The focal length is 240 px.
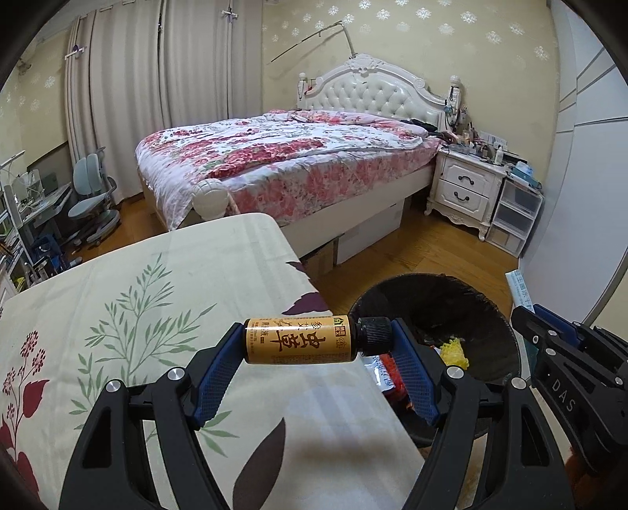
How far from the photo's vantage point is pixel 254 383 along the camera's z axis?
6.63 inches

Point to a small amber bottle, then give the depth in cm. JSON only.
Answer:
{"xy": [300, 340], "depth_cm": 10.3}

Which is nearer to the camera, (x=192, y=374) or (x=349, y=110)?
(x=192, y=374)

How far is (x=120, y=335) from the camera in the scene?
0.18 metres

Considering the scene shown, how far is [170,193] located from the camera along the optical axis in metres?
0.56

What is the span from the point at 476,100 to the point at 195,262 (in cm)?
223.8

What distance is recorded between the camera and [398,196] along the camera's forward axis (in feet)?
4.35

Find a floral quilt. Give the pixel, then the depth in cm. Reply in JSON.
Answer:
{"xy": [283, 157], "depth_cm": 71.5}

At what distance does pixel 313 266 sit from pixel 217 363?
0.99m

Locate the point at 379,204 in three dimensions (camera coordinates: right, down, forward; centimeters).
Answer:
(33.2, -30.7, 119.8)

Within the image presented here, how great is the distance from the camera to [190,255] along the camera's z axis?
0.30 meters

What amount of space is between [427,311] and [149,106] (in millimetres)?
2972

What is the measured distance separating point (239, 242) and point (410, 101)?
215.5 centimetres

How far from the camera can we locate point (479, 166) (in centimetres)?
126.3

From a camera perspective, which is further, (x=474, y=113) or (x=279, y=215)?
(x=474, y=113)

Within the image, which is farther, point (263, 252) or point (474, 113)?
point (474, 113)

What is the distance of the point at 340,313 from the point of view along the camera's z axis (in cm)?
101.2

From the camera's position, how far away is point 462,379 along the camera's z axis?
65 millimetres

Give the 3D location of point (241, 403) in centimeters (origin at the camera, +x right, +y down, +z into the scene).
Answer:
(-5.6, 10.6, 15.3)

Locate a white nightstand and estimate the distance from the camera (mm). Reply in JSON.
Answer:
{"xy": [463, 188], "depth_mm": 1422}
